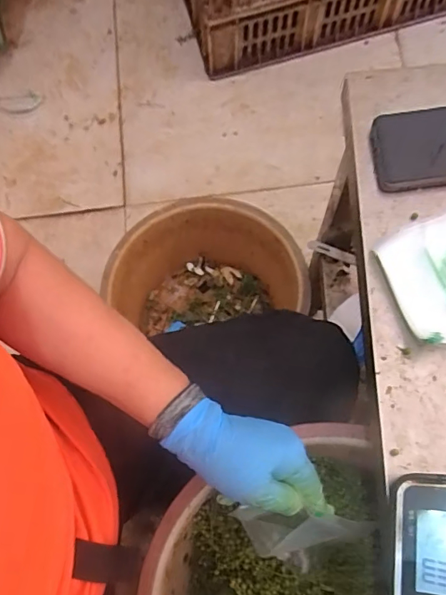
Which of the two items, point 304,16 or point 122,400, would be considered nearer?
point 122,400

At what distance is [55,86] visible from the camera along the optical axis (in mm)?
1259

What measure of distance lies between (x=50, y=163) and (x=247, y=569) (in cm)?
100.6

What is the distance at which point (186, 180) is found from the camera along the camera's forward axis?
1.086m

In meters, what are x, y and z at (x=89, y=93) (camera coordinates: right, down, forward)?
(-0.322, -0.428, 1.239)

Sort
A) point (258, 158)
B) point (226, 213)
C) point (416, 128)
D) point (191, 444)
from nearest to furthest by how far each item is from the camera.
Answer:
point (191, 444) < point (416, 128) < point (226, 213) < point (258, 158)

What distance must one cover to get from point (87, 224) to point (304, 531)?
34.90 inches

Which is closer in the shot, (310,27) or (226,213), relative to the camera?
(226,213)

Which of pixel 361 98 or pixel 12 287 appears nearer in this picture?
pixel 12 287

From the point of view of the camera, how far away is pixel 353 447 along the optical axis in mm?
449

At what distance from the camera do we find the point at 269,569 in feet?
1.265

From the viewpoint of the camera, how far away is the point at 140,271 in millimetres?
909

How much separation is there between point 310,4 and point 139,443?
103.6 cm

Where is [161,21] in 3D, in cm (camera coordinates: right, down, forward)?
(-16.4, -61.3, 136.1)

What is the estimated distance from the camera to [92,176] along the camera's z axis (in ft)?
3.685

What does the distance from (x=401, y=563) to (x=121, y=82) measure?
1174 millimetres

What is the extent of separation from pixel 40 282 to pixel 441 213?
35.3 cm

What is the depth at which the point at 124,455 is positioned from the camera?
0.473 meters

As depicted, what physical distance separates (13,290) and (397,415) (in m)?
0.319

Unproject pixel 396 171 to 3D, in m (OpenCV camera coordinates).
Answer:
(0.154, -0.097, 0.487)

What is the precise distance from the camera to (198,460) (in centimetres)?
33.1

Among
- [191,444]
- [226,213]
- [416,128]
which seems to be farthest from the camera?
[226,213]

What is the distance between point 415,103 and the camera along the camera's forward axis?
522 millimetres
